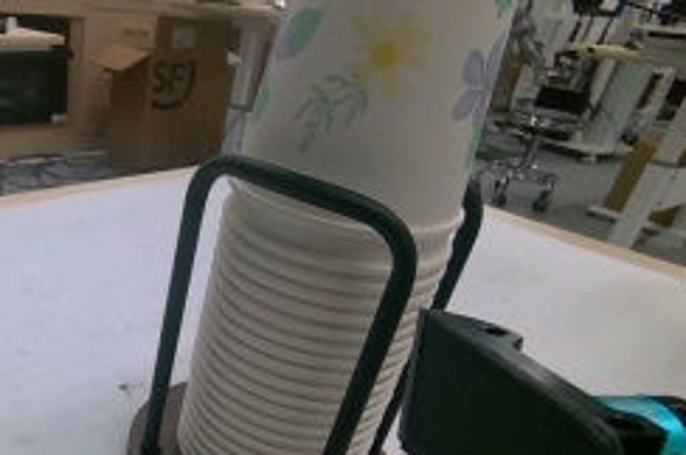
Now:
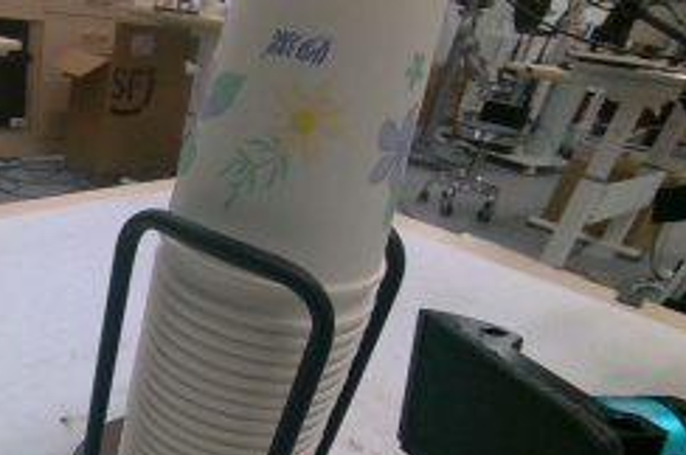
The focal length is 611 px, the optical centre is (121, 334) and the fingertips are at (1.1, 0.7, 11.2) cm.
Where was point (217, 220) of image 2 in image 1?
[293, 161]
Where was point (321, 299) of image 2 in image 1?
[405, 237]
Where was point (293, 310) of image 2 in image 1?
[371, 253]
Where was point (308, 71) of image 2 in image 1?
[390, 3]
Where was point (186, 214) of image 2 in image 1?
[260, 157]
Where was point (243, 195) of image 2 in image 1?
[320, 134]
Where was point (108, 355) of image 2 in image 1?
[175, 311]
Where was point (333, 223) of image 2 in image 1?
[414, 160]
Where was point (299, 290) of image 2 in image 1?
[380, 228]
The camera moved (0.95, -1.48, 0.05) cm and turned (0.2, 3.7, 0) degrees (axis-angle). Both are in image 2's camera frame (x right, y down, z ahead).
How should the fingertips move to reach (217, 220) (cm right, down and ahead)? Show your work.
Match in image 1: (293, 161)
Lens distortion: small
Corrected for the turn = (293, 161) rotated by (-0.2, -3.7, 0) degrees = (251, 166)
Parallax in y = 166 - 220 = -54 px
Pixels from centre = 166 - 334 = -168 px
Depth = (focal length * move down - pixels from centre * move ahead) / parallax = (611 * (-1.48) - (-168) * 0.05) / (-54) = (-904.28 - (-8.4)) / (-54) = -895.88 / (-54) = 16.6 cm
Right of the camera = (x - centre x) * depth / focal length = (217 - 121) * 16.6 / 611 = 2.6 cm
Down from the camera = (y - centre y) * depth / focal length = (220 - 334) * 16.6 / 611 = -3.1 cm
From the fingertips = (right, down, depth) - fingertips = (2.6, -3.1, 16.6) - (1.1, 0.7, 11.2) = (1.5, -3.8, 5.4) cm
Between the fingers? no
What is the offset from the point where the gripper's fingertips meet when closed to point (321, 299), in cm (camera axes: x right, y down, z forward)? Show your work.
Match in image 1: (405, 237)
Lens distortion: small
Corrected for the turn = (405, 237) rotated by (-0.2, -3.7, 0) degrees = (358, 242)
Parallax in y = 242 - 299 = -57 px
Pixels from centre = 242 - 334 = -92 px
Depth = (focal length * move down - pixels from centre * move ahead) / parallax = (611 * (-1.48) - (-92) * 0.05) / (-57) = (-904.28 - (-4.6)) / (-57) = -899.68 / (-57) = 15.8 cm
Right of the camera = (x - centre x) * depth / focal length = (321 - 121) * 15.8 / 611 = 5.2 cm
Down from the camera = (y - centre y) * depth / focal length = (299 - 334) * 15.8 / 611 = -0.9 cm
From the fingertips = (right, down, depth) - fingertips = (5.2, -0.9, 15.8) - (1.1, 0.7, 11.2) = (4.1, -1.6, 4.6) cm
Between the fingers? no
